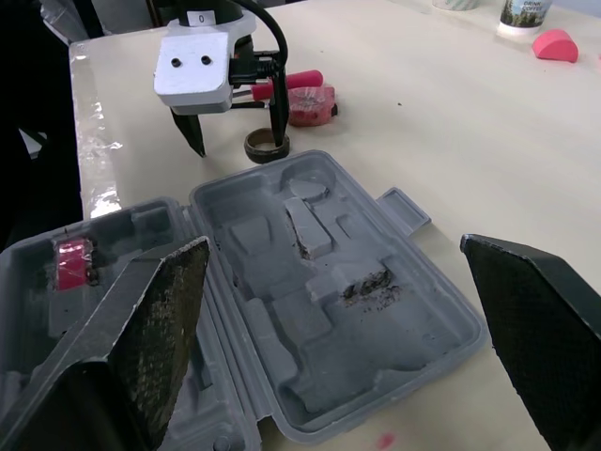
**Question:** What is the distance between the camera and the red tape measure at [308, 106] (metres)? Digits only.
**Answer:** 0.359

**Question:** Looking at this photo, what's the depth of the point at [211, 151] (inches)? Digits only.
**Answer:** 14.2

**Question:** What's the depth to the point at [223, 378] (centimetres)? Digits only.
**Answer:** 18.4

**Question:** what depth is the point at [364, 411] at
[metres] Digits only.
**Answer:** 0.167

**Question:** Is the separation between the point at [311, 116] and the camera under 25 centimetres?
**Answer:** Nope.

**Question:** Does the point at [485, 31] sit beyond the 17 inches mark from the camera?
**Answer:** Yep.

